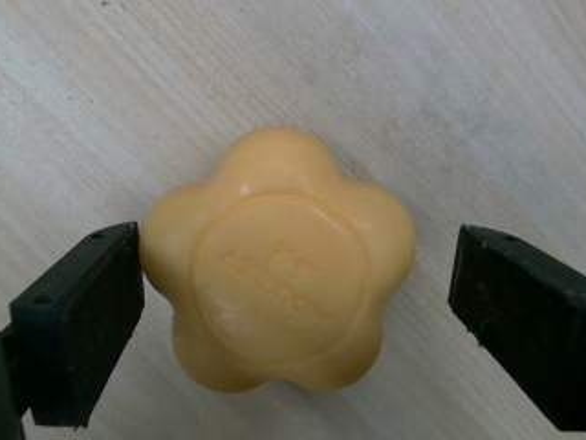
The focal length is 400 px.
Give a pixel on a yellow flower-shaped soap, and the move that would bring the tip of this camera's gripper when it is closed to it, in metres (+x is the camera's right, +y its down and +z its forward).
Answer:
[277,270], offset (-0.003, 0.003, -0.040)

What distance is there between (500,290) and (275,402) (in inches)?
3.23

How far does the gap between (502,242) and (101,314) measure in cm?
8.0

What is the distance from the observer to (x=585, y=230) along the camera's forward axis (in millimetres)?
132

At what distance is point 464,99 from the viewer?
0.400 ft

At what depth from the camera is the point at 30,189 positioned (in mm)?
114

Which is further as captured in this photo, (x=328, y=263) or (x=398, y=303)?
(x=398, y=303)

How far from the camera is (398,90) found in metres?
0.120

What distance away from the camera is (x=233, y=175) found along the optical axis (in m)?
0.075

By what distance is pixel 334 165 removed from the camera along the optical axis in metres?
0.080

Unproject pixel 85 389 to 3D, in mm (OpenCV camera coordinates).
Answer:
(-35, 29, 64)

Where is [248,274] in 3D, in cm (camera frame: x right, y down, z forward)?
(-0.8, 1.0, 7.3)

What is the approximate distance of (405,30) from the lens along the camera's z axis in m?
0.118

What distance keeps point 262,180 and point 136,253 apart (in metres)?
0.034

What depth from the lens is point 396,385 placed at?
0.438 feet

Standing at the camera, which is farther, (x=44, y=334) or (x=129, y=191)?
(x=129, y=191)

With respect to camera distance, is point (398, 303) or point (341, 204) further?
point (398, 303)
